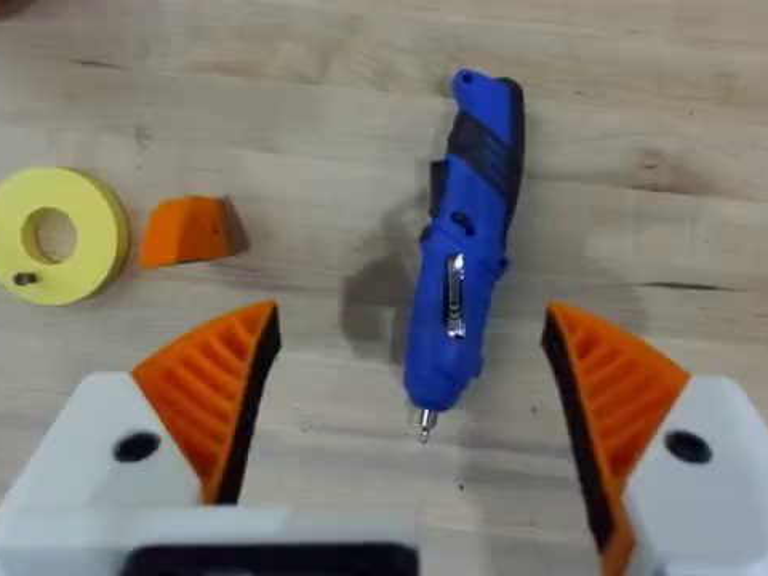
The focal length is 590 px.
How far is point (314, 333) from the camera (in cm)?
39.6
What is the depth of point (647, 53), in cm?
37.6
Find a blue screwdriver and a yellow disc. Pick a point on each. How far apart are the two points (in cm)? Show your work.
Blue screwdriver: at (468, 258), depth ≈ 34.7 cm
Yellow disc: at (55, 234), depth ≈ 39.2 cm
Gap in the image plane ≈ 27.2 cm
Depth gap = 39.2 − 34.7 = 4.5 cm
Distance = √(gap in the image plane² + depth gap²) = √(27.2² + 4.5²) = 27.6 cm
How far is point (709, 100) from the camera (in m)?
0.38
